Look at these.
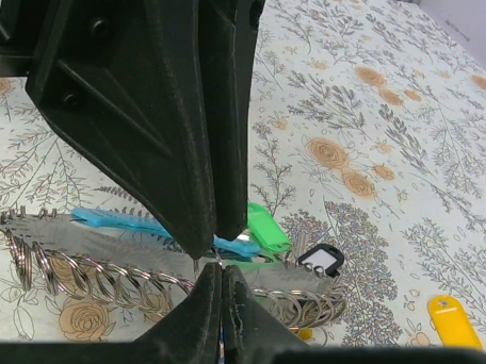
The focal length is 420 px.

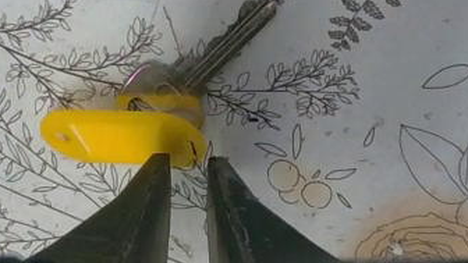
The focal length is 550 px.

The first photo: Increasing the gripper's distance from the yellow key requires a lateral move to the left.
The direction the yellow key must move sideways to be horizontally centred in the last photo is right.
